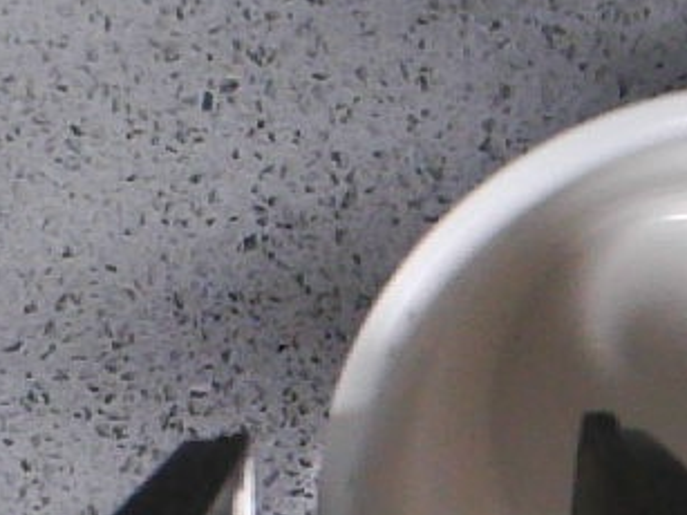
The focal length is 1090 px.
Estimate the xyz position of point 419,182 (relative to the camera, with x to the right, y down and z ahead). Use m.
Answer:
(0.014, -0.014, 0.204)

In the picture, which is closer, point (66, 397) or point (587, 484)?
point (587, 484)

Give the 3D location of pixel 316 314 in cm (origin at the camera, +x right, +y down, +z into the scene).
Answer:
(-0.5, 1.1, 20.9)

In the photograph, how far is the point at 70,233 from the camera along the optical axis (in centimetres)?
22.0

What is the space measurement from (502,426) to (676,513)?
0.328 ft

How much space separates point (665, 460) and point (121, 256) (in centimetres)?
13.5

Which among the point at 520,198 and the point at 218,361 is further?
the point at 218,361

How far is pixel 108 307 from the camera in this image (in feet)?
0.72

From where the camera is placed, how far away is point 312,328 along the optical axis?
0.21m

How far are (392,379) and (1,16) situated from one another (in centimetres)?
14.2

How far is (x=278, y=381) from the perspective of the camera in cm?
21.0

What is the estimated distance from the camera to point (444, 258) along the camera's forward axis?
0.12 m

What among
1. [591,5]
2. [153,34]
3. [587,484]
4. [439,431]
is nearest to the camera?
[587,484]

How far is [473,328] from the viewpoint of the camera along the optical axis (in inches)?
7.32

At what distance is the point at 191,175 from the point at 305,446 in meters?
0.06

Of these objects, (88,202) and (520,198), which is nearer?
(520,198)

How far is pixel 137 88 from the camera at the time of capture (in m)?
0.22

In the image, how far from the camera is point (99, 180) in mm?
219

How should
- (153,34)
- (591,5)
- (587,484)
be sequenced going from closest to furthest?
(587,484) < (591,5) < (153,34)

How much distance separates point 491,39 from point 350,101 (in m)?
0.03

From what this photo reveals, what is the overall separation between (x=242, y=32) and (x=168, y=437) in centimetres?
8.0

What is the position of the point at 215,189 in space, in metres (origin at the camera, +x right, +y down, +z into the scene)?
(-0.025, -0.013, 0.213)

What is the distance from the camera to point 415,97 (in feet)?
0.67
